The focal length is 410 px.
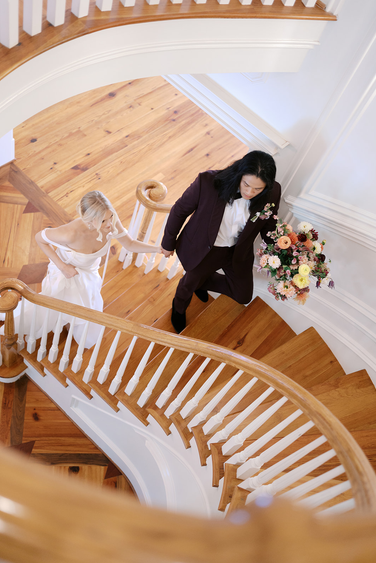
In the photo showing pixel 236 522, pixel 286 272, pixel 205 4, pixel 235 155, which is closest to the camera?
pixel 236 522

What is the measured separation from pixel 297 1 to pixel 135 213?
195 centimetres

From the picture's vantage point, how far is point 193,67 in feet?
8.08

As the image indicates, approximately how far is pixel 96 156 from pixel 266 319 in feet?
9.74

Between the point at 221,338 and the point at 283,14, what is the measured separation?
2.28 metres

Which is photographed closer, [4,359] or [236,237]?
[236,237]

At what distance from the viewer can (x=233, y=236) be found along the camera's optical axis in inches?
114

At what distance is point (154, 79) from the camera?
598cm

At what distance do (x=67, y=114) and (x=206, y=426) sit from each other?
179 inches

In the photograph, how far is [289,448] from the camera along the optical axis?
205 centimetres

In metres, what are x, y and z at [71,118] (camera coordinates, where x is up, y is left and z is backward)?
(2.08, 1.48, -5.29)

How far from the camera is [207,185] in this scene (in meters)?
2.62

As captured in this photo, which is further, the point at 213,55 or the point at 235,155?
the point at 235,155

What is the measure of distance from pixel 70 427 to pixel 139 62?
295 centimetres

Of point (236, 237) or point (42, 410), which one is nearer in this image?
point (236, 237)

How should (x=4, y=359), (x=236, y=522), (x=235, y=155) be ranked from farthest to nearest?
(x=235, y=155)
(x=4, y=359)
(x=236, y=522)

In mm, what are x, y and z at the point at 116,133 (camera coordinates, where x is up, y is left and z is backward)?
(1896, 918, -5304)

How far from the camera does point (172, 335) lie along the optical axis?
209 cm

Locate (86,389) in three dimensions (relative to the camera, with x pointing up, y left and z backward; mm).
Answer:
(-804, 755, -3070)

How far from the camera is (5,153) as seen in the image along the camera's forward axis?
466 centimetres

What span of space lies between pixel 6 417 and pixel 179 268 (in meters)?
2.00

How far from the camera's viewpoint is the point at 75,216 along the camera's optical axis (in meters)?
4.55

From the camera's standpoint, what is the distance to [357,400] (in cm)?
270
